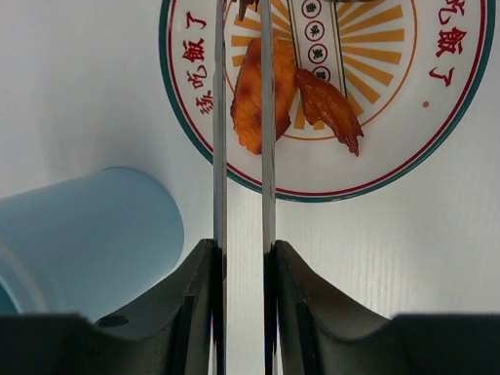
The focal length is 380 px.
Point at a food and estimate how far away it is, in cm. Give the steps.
Location: (325, 103)
Opposite edges: (298, 88), (363, 133)
Span in pixels = √((363 - 298)² + (133 - 88)²) = 79 px
True span ≈ 5.0 cm
Depth = focal length · true span / span in pixels = 380 · 5.0 / 79 = 24.1 cm
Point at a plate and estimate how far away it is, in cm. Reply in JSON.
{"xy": [406, 54], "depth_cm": 23.0}
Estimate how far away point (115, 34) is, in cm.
28.9
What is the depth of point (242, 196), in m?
0.292
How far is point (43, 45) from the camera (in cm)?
30.9
